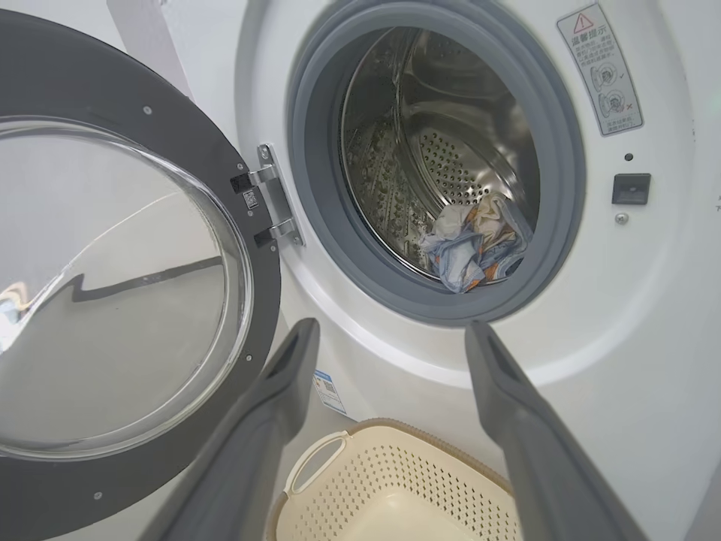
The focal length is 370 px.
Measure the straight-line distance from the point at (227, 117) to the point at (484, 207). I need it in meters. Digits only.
0.359
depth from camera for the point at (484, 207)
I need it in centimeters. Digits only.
51.0
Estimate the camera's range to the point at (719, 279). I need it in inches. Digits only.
8.7
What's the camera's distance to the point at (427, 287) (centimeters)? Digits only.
48.4
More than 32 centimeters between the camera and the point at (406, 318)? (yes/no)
yes
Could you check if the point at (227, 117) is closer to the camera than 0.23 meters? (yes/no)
no
